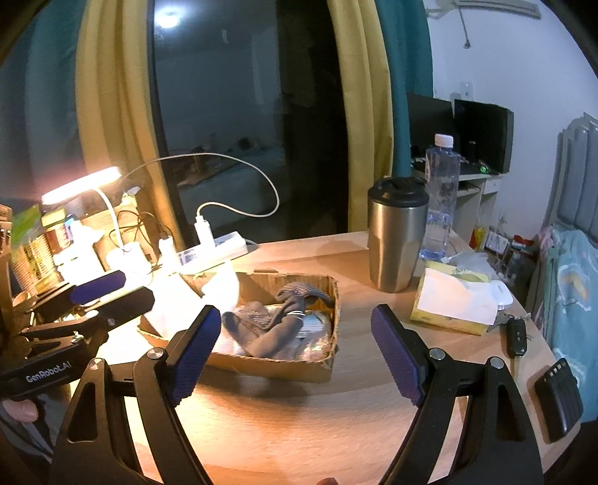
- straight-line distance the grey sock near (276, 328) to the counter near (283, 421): 110 mm
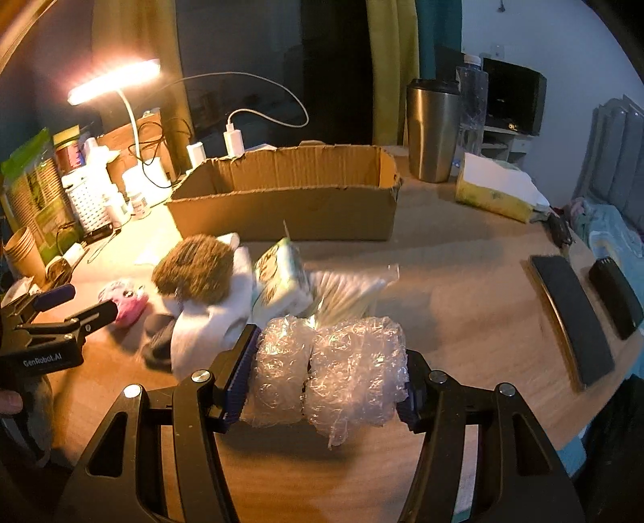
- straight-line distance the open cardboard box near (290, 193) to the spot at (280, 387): 177 mm
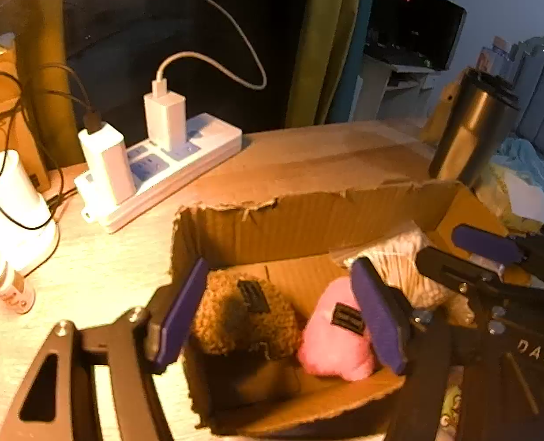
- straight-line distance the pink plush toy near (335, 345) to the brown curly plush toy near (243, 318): 58 mm
